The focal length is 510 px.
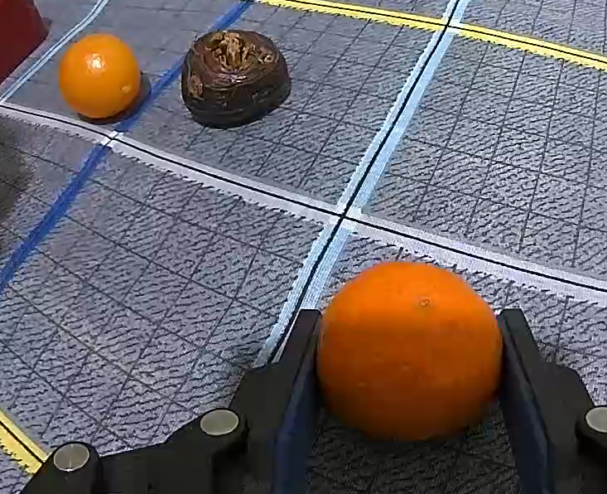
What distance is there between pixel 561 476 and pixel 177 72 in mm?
206

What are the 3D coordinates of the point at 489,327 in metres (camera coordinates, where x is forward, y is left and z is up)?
(0.097, -0.037, -0.017)

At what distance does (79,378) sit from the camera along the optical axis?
5.40 inches

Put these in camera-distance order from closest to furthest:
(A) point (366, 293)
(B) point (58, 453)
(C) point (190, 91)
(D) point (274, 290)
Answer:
(B) point (58, 453)
(A) point (366, 293)
(D) point (274, 290)
(C) point (190, 91)

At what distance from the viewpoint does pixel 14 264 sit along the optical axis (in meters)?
0.165

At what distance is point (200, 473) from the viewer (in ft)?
0.235

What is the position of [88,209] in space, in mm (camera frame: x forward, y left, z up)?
(173, 79, 12)

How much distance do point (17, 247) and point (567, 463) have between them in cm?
18.2

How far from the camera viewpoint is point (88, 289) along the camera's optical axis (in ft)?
0.504

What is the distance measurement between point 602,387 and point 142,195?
154 mm

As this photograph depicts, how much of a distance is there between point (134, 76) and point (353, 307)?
142 mm

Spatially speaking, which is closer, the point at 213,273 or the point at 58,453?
the point at 58,453

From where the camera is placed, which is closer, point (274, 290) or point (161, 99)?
point (274, 290)

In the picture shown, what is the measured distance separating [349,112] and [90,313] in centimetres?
11.2

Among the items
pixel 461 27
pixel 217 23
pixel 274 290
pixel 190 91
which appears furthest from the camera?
pixel 217 23

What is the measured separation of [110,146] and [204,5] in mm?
104

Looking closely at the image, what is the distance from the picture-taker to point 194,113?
181mm

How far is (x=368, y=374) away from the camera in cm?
9.5

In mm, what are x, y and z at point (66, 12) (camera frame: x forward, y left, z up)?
(279, 160, 142)

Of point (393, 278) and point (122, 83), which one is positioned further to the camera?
point (122, 83)

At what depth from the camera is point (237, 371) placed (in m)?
0.131

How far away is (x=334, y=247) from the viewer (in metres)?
0.147

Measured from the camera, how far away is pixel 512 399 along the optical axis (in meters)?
0.089
